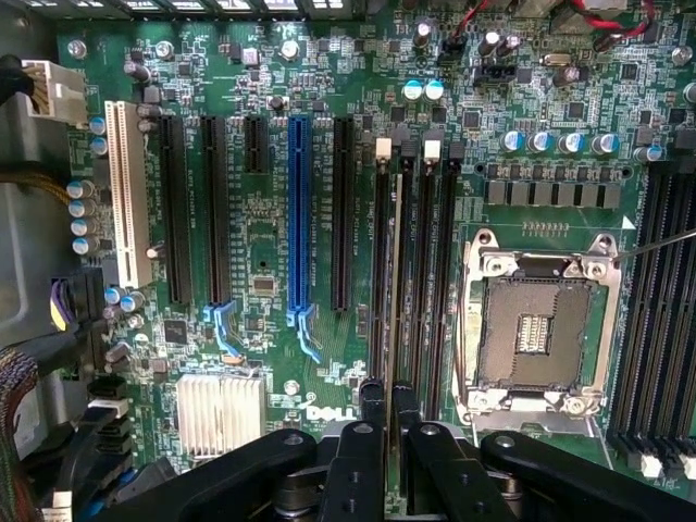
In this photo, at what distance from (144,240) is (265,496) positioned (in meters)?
0.152

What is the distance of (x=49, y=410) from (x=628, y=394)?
292mm

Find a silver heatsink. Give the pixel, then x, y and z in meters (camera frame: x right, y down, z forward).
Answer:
(220, 412), at (-0.066, 0.076, 0.222)

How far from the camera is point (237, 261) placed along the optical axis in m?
0.213

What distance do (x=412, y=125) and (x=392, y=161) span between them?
19 millimetres

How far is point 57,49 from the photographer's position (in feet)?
0.651

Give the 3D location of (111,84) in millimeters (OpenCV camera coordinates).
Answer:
(-111, -85, 199)

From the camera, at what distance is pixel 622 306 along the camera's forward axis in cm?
20.6

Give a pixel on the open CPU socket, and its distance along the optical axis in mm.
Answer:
(539, 325), 209 mm

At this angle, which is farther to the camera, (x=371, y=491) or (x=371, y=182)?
(x=371, y=182)

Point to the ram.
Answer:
[394, 272]

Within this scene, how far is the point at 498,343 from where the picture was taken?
21.1 centimetres

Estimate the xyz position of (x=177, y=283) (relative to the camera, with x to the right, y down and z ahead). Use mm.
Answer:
(-82, 8, 207)

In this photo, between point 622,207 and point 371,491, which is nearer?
point 371,491

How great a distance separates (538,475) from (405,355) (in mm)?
126

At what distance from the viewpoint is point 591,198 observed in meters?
0.190

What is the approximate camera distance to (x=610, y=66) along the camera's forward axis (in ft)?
0.608

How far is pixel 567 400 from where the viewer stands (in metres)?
0.212

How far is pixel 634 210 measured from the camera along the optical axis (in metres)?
0.196
